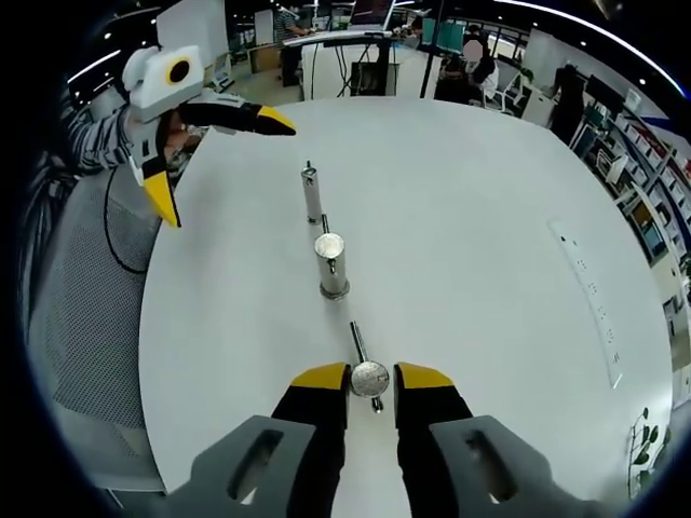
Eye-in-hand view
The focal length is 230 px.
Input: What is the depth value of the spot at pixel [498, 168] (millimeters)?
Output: 319 mm or so.
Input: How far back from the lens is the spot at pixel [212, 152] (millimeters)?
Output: 314 mm or so.
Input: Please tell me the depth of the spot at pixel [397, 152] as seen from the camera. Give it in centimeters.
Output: The spot at pixel [397, 152] sits about 31 cm away.
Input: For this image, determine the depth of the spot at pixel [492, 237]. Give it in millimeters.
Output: Depth: 238 mm.
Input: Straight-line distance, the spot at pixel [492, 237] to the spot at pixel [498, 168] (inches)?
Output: Around 7 in, point to point.
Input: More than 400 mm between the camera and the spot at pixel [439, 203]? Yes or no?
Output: No.
